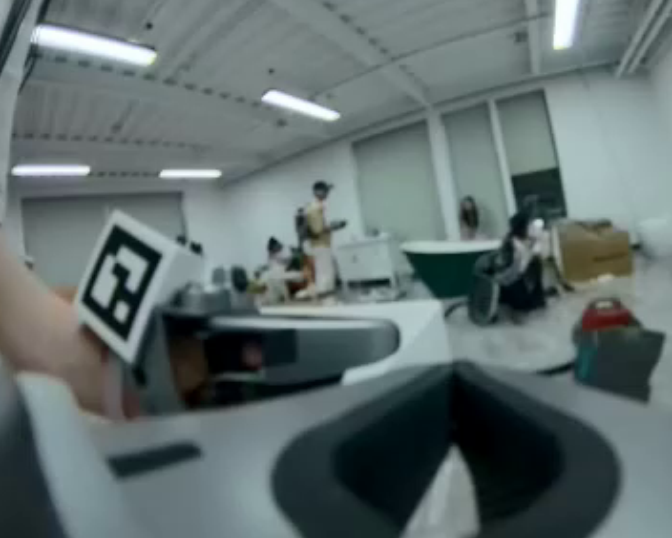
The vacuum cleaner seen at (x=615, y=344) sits 0.7 metres from the camera.
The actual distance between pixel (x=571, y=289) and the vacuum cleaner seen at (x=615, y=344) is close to 1.8 metres.
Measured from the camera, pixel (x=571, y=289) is 2.1 metres away.
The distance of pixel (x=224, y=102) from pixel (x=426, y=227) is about 3.4 metres.
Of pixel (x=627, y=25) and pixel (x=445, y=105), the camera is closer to pixel (x=627, y=25).
